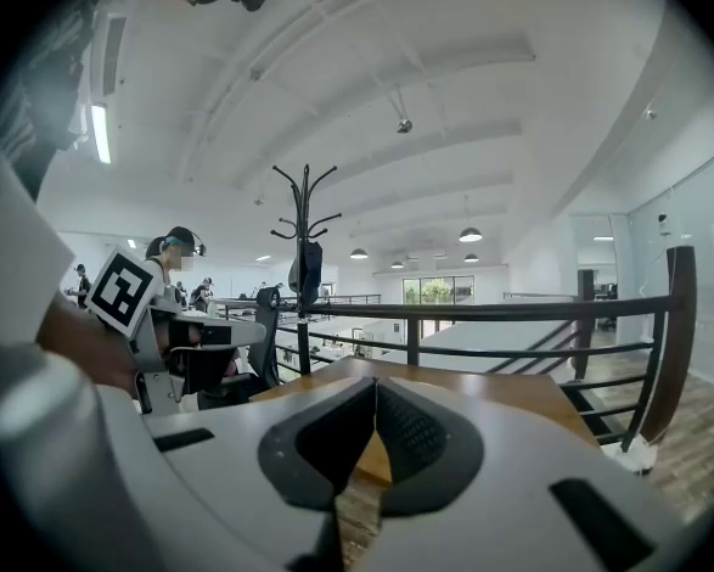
Measured from the camera, the point at (x=273, y=158) is 297 centimetres away.
The point at (x=315, y=150) appears at a camera distance of 290 centimetres.
In this image, the point at (x=355, y=267) is behind the point at (x=252, y=180) by roughly 226 centimetres.
